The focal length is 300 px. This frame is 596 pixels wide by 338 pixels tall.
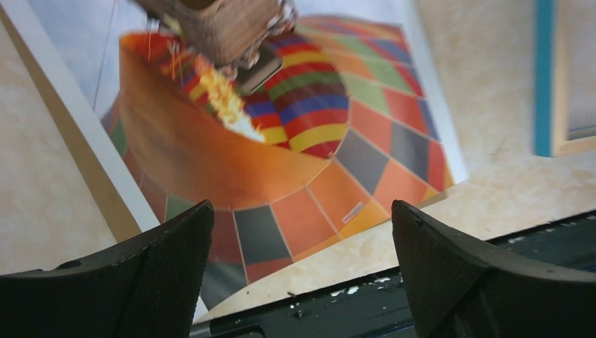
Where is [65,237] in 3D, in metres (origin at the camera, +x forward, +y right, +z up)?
(0.260, -0.206, -0.059)

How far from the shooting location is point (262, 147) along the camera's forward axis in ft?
0.885

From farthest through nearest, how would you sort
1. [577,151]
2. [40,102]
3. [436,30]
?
[577,151] → [436,30] → [40,102]

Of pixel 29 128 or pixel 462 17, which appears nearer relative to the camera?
pixel 29 128

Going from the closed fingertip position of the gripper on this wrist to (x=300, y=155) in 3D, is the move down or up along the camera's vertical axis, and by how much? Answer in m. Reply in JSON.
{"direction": "up", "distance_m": 0.031}

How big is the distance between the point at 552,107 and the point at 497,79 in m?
0.057

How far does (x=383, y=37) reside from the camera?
0.268 metres

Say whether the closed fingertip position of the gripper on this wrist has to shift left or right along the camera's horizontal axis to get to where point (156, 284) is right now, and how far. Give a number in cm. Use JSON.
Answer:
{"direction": "left", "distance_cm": 4.4}

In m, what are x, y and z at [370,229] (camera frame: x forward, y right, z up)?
(0.303, 0.068, -0.061)

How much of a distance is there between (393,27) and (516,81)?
0.455 ft

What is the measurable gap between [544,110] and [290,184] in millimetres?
259

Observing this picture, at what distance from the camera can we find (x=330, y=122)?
0.274 meters

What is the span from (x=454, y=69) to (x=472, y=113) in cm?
4.7

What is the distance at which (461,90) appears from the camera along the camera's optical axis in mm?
289

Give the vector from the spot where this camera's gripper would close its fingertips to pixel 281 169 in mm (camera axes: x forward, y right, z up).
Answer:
(126, -20, 19)

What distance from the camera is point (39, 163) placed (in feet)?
0.809

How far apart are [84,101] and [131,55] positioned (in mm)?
54

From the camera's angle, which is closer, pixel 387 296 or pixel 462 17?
pixel 462 17

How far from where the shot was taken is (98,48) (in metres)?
0.238

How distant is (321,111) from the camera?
0.889 feet

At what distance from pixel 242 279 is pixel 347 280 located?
105 mm

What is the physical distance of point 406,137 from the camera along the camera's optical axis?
0.943 ft

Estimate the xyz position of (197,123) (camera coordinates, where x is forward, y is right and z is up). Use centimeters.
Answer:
(25.9, -9.0, 3.9)

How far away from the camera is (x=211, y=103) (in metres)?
0.257

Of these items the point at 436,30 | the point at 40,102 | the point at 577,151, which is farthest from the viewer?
the point at 577,151

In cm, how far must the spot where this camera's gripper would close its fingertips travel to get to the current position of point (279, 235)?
14.5

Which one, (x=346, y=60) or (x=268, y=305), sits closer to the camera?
(x=346, y=60)
